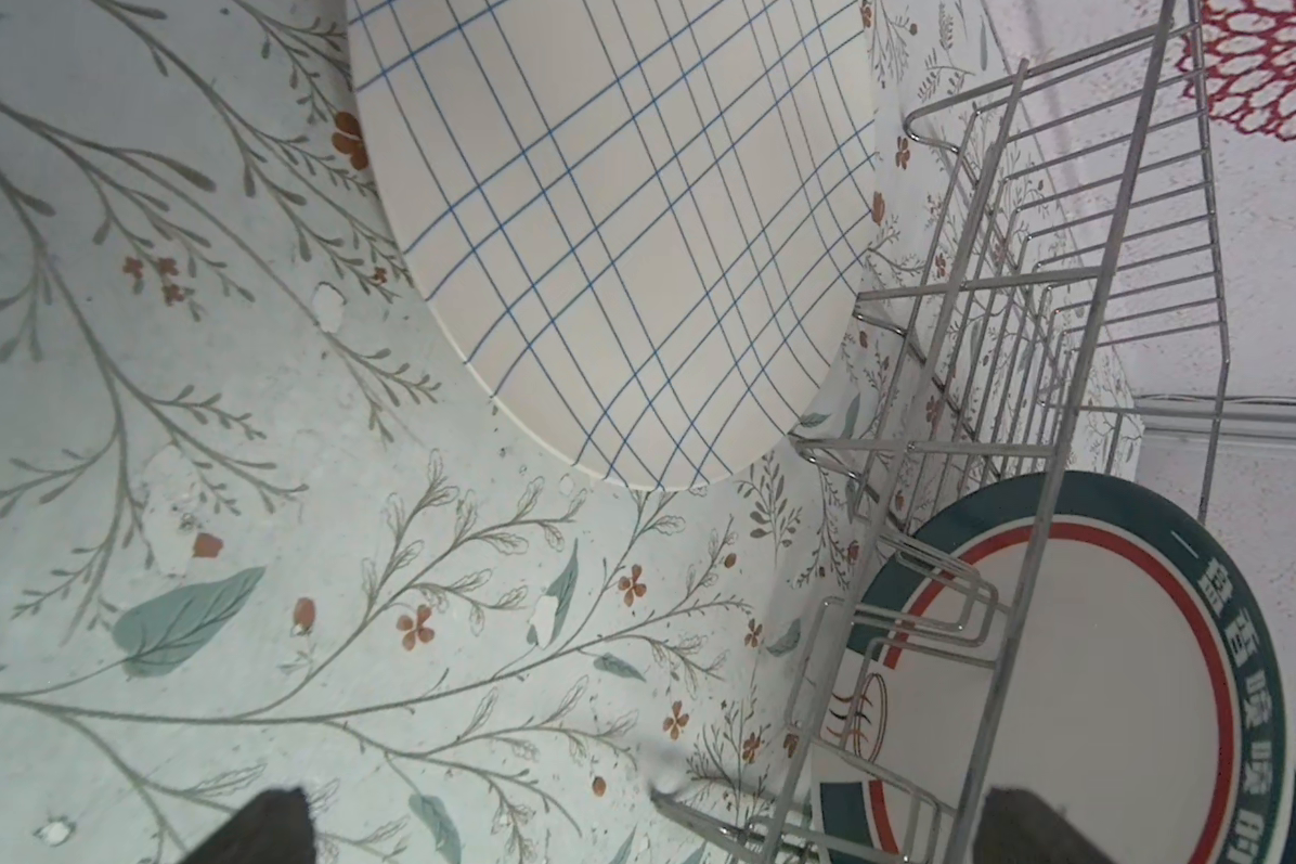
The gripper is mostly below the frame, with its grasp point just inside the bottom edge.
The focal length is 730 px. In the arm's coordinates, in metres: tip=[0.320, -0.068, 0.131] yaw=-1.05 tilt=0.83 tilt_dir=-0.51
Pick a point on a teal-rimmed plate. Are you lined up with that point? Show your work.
Teal-rimmed plate: pixel (1143, 716)
Spot straight below the gripper: (291, 602)
Gap right in the picture ≈ 0.260 m
Gap up in the picture ≈ -0.070 m
Picture right, in the arm's axes = (cos(yaw), sin(yaw)) = (cos(-1.05), sin(-1.05)) = (0.498, -0.867)
Picture up, in the arm's axes = (-sin(yaw), cos(yaw)) = (0.867, 0.498)
Move = gap right × picture right + gap up × picture up = 0.260 × (0.498, -0.867) + (-0.070) × (0.867, 0.498) = (0.069, -0.260) m
New position = tip + move = (0.320, -0.068) + (0.069, -0.260) = (0.389, -0.328) m
Length of the move = √(0.069² + (-0.260)²) = 0.269 m
Lined up (within 0.02 m)? 0.269 ≥ 0.02, so no
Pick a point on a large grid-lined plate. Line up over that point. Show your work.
Large grid-lined plate: pixel (616, 88)
Spot straight below the gripper: (291, 602)
Gap right in the picture ≈ 0.106 m
Gap up in the picture ≈ 0.143 m
Picture right, in the arm's axes = (cos(yaw), sin(yaw)) = (cos(-1.05), sin(-1.05)) = (0.498, -0.867)
Picture up, in the arm's axes = (-sin(yaw), cos(yaw)) = (0.867, 0.498)
Move = gap right × picture right + gap up × picture up = 0.106 × (0.498, -0.867) + 0.143 × (0.867, 0.498) = (0.177, -0.021) m
New position = tip + move = (0.320, -0.068) + (0.177, -0.021) = (0.497, -0.089) m
Length of the move = √(0.177² + (-0.021)²) = 0.178 m
Lined up already (within 0.02 m)? 0.178 ≥ 0.02, so no
